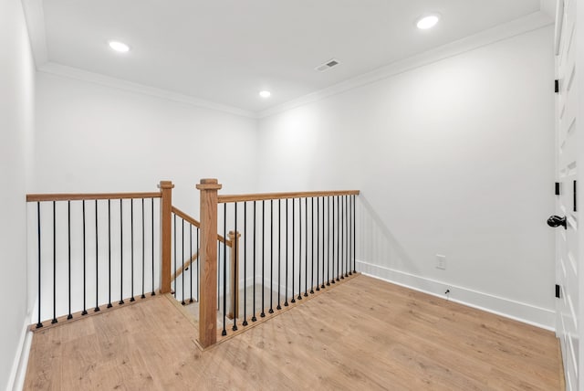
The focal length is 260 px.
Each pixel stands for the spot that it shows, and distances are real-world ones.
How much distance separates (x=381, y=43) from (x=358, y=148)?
1.13 m

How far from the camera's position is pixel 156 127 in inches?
139

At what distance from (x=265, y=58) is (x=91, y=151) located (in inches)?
88.5

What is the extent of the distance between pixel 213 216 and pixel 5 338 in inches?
44.3

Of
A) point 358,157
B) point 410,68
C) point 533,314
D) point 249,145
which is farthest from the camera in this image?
point 249,145

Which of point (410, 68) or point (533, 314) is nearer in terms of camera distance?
point (533, 314)

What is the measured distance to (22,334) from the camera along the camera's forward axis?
5.55 ft

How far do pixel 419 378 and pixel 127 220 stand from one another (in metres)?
3.37

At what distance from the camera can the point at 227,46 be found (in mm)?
2480

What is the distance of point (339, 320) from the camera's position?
2.11 meters

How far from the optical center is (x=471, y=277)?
2.36m

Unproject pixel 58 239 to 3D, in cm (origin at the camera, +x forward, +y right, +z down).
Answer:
(286, -252, 48)

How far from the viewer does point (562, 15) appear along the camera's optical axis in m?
1.54

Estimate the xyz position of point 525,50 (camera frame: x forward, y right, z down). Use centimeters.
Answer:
(207, 182, -113)

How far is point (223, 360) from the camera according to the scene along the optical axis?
1.61m

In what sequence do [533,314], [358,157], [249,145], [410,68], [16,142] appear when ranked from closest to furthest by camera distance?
[16,142]
[533,314]
[410,68]
[358,157]
[249,145]

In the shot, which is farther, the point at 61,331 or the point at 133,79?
the point at 133,79

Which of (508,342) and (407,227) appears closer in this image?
(508,342)

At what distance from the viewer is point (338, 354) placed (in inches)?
66.3

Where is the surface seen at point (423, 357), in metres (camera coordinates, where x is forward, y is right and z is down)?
(1.67, 0.83, 1.02)

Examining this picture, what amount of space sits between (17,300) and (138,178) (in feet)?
6.51

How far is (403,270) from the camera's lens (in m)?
2.79

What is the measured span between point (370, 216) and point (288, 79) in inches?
75.8
